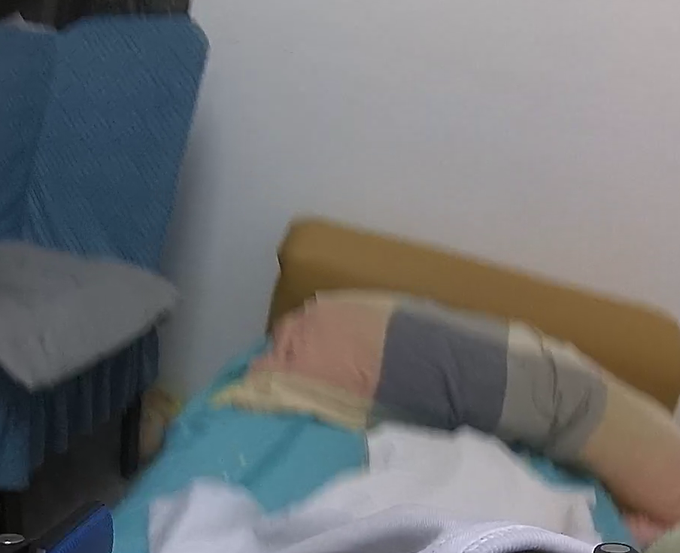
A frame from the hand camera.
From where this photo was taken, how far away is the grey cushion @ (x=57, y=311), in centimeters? 75.3cm
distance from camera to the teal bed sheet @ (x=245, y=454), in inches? 22.0in
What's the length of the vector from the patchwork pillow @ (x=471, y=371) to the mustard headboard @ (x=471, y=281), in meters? 0.325m
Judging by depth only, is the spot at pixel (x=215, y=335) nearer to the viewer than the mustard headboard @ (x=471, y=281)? no
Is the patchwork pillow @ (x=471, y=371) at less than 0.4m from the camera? no
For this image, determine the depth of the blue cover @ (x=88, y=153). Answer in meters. 1.061m
